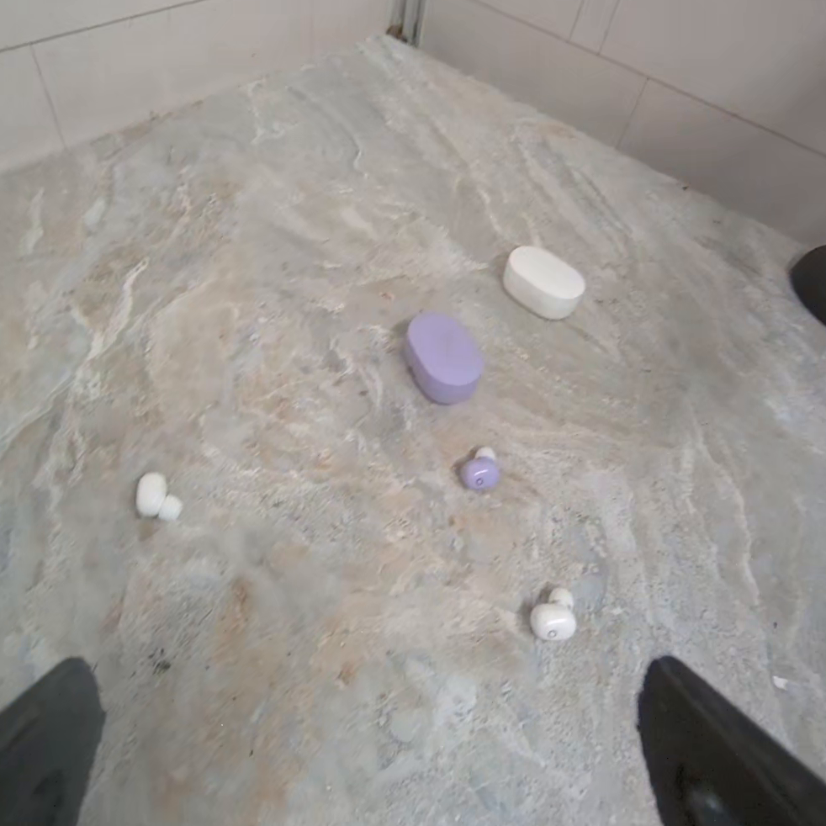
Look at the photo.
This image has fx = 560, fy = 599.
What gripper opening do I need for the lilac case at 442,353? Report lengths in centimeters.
about 4.4 centimeters
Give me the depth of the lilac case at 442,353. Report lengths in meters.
about 0.355 meters
